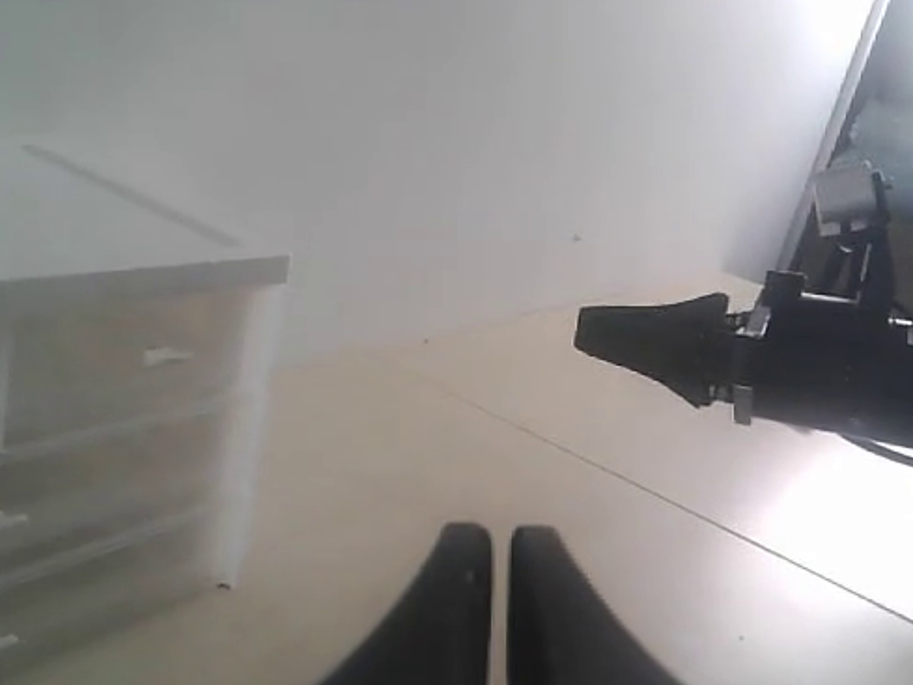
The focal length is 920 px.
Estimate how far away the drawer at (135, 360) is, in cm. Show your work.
Physical span ≈ 12.2 cm
Edges: (11, 382), (240, 342)
Span in pixels = sqrt((240 - 11)^2 + (382 - 342)^2) = 232 px
Depth = focal length * physical span / span in pixels = 920 * 12.2 / 232 = 48.4 cm
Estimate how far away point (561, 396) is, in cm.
101.5
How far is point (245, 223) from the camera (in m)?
0.789
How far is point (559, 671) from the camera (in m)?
0.080
